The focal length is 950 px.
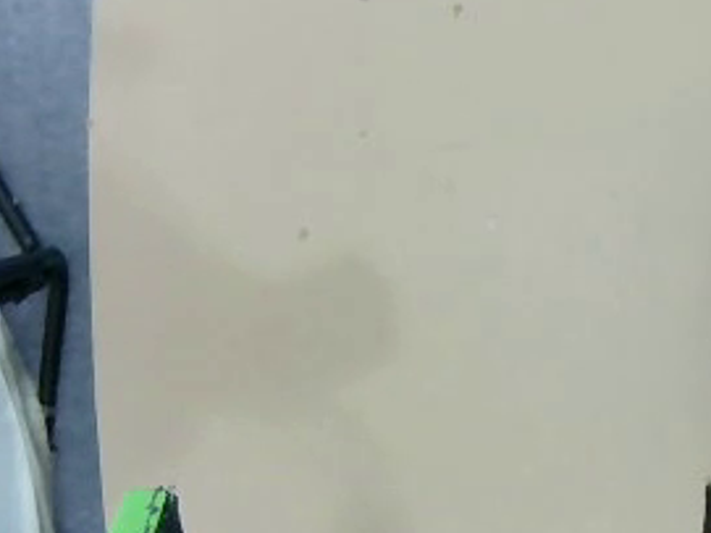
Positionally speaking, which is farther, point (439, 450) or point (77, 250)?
point (77, 250)

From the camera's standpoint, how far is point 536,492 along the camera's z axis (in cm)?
34.6

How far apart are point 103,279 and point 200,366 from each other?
0.05 metres

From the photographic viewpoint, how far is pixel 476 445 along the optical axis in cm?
34.4

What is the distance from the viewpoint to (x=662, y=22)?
1.079 feet

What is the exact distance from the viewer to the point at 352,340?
1.113 feet

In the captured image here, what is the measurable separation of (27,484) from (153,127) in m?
0.92

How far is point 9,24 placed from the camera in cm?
121.6

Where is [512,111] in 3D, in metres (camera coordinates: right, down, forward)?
(0.055, -0.055, 0.332)

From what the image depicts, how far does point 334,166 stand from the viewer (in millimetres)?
333

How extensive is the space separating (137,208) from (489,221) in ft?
0.41

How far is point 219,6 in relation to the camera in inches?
12.86

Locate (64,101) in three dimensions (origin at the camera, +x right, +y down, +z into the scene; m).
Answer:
(-0.394, -0.218, 1.229)

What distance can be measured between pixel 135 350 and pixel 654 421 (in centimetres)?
19.5

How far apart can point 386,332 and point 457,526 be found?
0.259ft

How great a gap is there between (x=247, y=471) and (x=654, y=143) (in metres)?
0.19

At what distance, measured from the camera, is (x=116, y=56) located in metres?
0.33

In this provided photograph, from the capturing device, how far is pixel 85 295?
1.22 metres

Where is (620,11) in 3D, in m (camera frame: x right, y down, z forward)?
(0.095, -0.093, 0.328)

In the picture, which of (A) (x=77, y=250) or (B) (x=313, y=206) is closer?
(B) (x=313, y=206)
